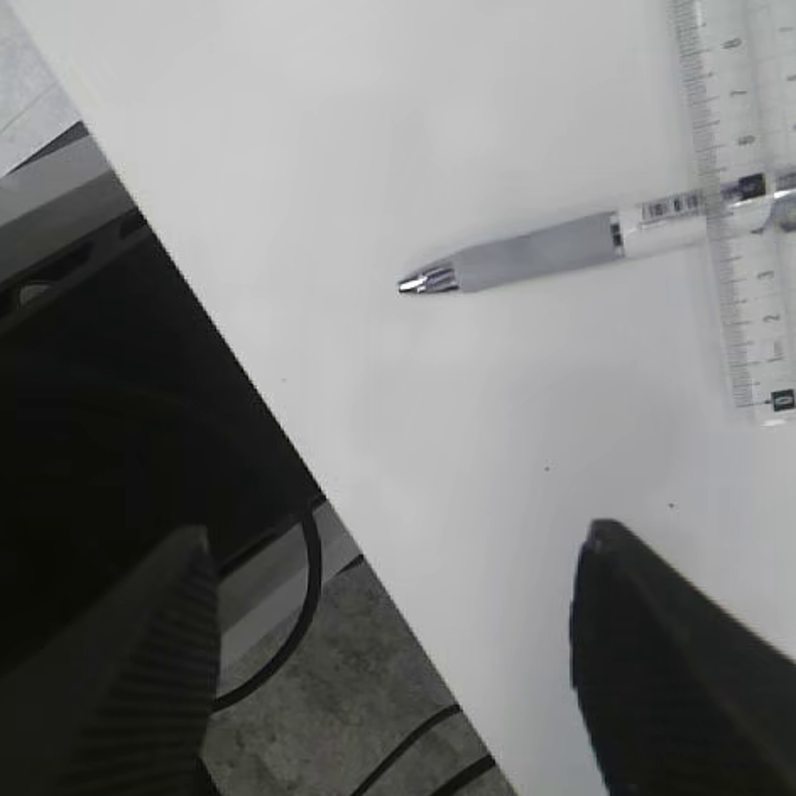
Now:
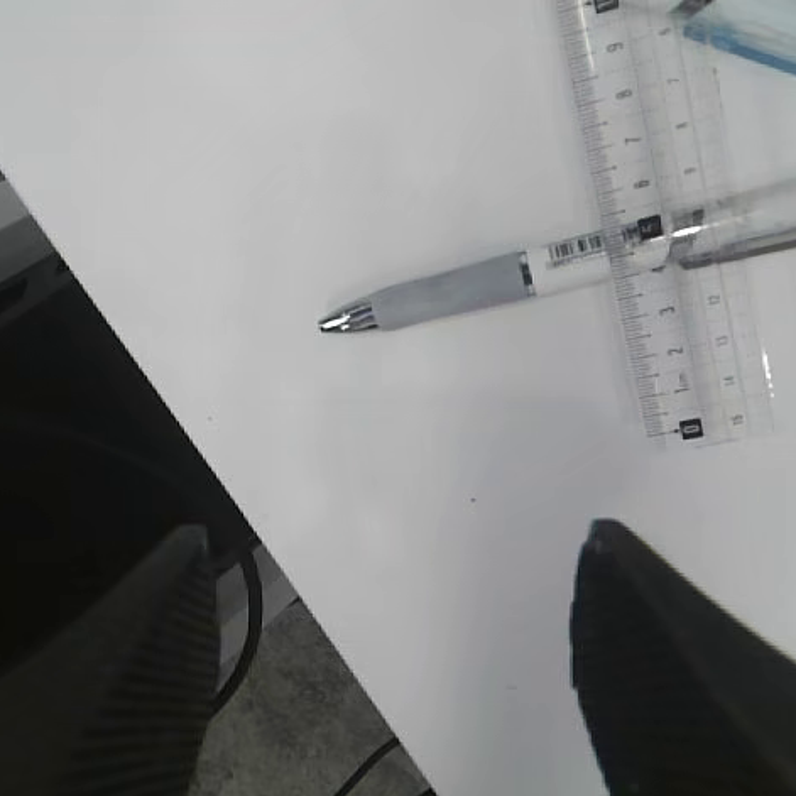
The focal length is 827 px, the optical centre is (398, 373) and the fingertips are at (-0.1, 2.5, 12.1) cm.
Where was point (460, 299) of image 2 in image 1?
[545, 261]
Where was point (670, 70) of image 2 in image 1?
[784, 18]
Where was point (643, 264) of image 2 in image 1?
[742, 225]
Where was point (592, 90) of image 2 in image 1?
[698, 39]
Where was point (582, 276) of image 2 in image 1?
[676, 237]
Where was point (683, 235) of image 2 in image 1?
[787, 195]
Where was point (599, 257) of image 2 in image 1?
[695, 218]
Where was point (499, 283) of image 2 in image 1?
[587, 244]
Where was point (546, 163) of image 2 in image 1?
[645, 117]
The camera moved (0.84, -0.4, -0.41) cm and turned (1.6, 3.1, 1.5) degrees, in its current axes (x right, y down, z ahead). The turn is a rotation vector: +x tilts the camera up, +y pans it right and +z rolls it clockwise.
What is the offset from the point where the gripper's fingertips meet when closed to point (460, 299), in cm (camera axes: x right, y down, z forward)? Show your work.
Same point in image 1: (545, 261)
Lens distortion: small
With the camera's turn undone = (545, 261) rotated by (-1.6, -3.1, -1.5) degrees = (496, 282)
Parallax in x = 496 - 460 = 36 px
Pixels from centre = 496 - 398 = 98 px
Depth = (focal length * move right - pixels from centre * move ahead) / parallax = (827 * 0.84 - 98 * (-0.41)) / 36 = (694.68 - (-40.18)) / 36 = 734.86 / 36 = 20.4 cm
Right of the camera = (x - centre x) * depth / focal length = (460 - 398) * 20.4 / 827 = 1.5 cm
Down from the camera = (y - centre y) * depth / focal length = (299 - 373) * 20.4 / 827 = -1.8 cm
From the fingertips = (right, down, depth) - fingertips = (1.5, -1.8, 20.4) - (-0.1, 2.5, 12.1) = (1.6, -4.3, 8.3) cm
Is that point where the fingertips would close? no
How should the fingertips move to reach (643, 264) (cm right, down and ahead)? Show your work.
Same point in image 1: (742, 225)
Lens distortion: small
With the camera's turn undone = (742, 225) rotated by (-1.6, -3.1, -1.5) degrees = (686, 243)
Parallax in x = 686 - 643 = 43 px
Pixels from centre = 686 - 398 = 288 px
Depth = (focal length * move right - pixels from centre * move ahead) / parallax = (827 * 0.84 - 288 * (-0.41)) / 43 = (694.68 - (-118.08)) / 43 = 812.76 / 43 = 18.9 cm
Right of the camera = (x - centre x) * depth / focal length = (643 - 398) * 18.9 / 827 = 5.6 cm
Down from the camera = (y - centre y) * depth / focal length = (264 - 373) * 18.9 / 827 = -2.5 cm
From the fingertips = (right, down, depth) - fingertips = (5.6, -2.5, 18.9) - (-0.1, 2.5, 12.1) = (5.7, -5.0, 6.8) cm
Is that point where the fingertips would close? no
